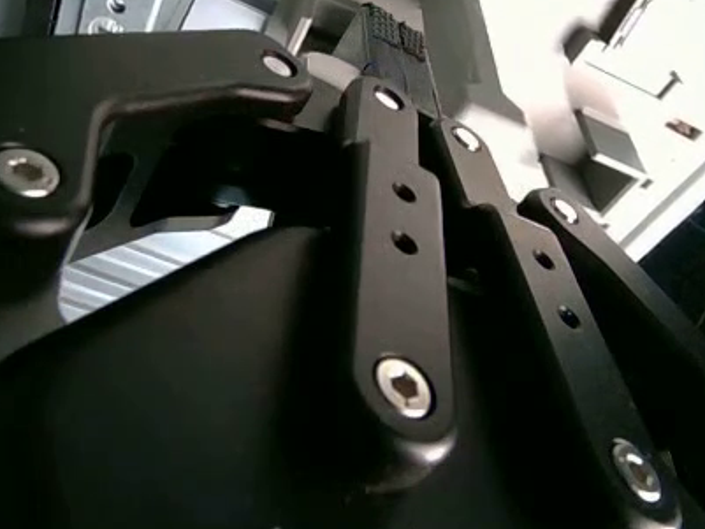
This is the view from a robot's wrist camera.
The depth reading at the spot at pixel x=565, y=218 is 5.1in.
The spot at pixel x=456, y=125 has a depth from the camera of 5.5in.
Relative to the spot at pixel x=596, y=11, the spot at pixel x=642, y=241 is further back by 4.6in.
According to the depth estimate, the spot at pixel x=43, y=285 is 3.0in from the camera.
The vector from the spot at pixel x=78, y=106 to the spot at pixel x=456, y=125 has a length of 3.1in.
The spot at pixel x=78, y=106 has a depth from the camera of 3.3in.
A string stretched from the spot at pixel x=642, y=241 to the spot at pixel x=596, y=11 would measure 6.8in.
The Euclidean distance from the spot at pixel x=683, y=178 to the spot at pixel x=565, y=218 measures 13.1in.
